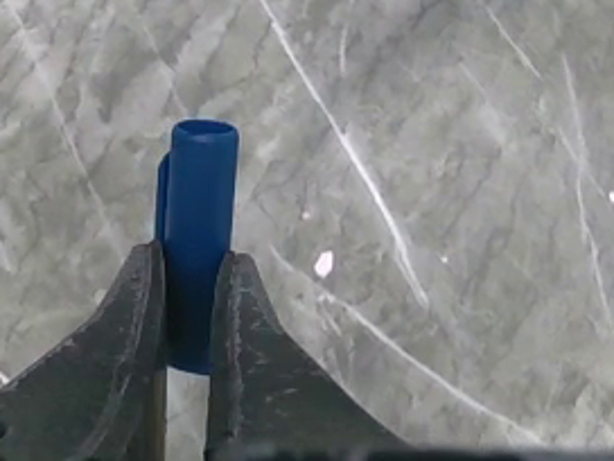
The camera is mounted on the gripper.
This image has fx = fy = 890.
> How far back from the lens is point (95, 77)? I need it in cm.
25.7 cm
> the depth at point (174, 398)? I need it in cm.
23.6 cm
> Estimate the camera's range to point (612, 87). I need it in cm.
31.3 cm
> Could you work out the distance between point (378, 41) and point (107, 143)? I need it in cm.
9.7 cm
> Is point (283, 387) located more distant from the camera compared to point (107, 143)?
nope
